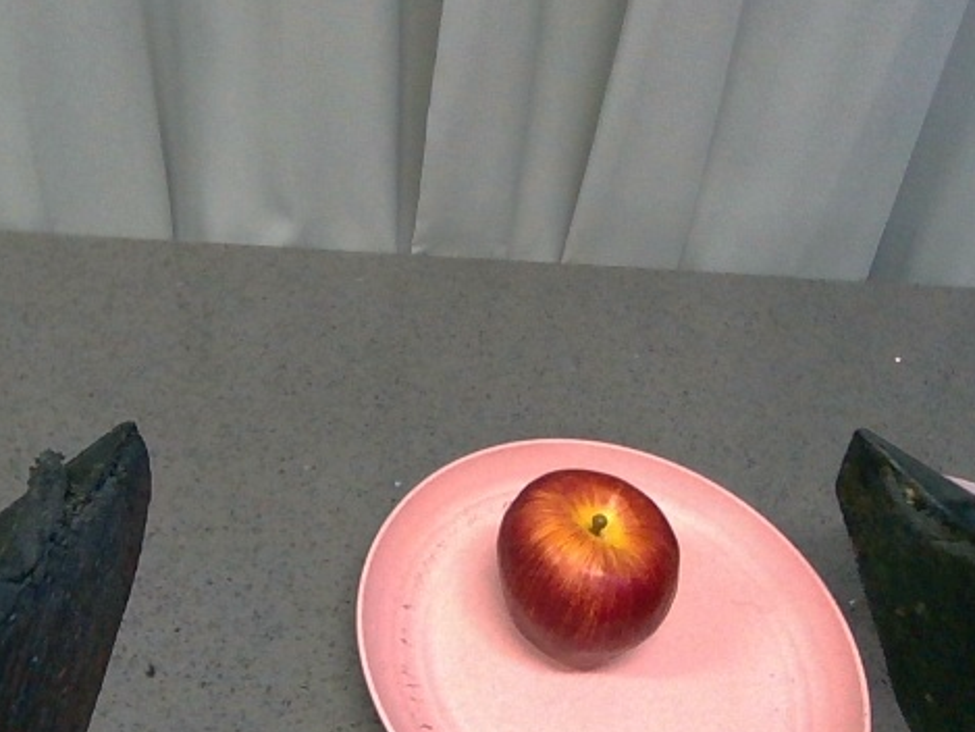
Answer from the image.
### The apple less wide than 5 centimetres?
Nope

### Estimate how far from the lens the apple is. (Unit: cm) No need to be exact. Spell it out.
Thirty-five centimetres

